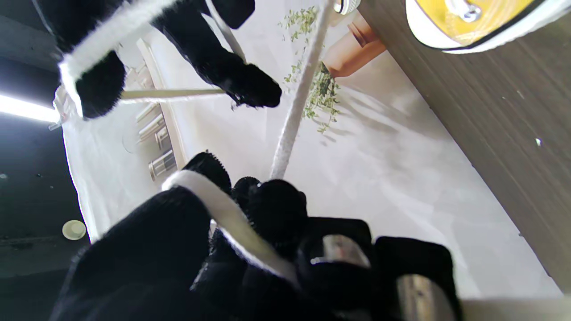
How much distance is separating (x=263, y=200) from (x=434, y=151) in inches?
16.52

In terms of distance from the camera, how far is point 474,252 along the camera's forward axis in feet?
1.220

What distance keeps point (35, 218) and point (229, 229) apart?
2.521 meters

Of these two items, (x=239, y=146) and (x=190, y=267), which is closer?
(x=190, y=267)

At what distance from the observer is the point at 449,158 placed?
391 mm

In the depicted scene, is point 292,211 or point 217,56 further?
point 217,56

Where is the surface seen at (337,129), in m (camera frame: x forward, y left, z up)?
(0.484, -0.121, 0.086)

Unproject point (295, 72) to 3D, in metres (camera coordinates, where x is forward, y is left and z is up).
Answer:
(0.533, -0.043, 0.221)

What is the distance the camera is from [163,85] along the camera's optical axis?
688 millimetres

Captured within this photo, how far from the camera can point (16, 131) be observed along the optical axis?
1.942 meters

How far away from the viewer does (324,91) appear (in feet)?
1.641

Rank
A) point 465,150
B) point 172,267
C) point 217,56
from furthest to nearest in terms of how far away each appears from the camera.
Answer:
point 465,150, point 217,56, point 172,267

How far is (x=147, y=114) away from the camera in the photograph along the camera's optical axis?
0.711 m

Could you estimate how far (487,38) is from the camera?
0.127m

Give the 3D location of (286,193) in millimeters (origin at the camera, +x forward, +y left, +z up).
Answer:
(82, -3, -7)

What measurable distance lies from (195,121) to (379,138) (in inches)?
17.75

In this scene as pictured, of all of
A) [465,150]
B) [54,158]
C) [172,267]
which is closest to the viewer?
[172,267]

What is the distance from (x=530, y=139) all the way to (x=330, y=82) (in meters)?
0.350

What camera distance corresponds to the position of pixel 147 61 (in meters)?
0.721

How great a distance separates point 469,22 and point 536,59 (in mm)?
70

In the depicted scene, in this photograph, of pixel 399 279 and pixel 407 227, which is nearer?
pixel 399 279

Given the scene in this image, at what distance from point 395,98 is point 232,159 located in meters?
0.368

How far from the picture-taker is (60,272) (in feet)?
5.702
